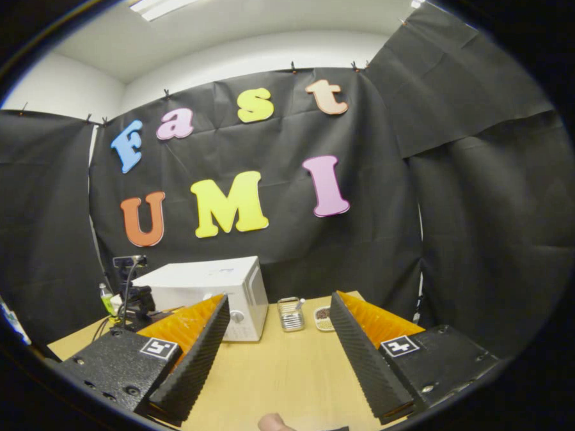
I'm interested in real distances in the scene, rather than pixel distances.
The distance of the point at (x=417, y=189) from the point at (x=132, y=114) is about 173.3 centimetres.
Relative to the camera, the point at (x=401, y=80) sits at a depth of 66.5 centimetres.
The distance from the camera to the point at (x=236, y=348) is 47.5 centimetres.
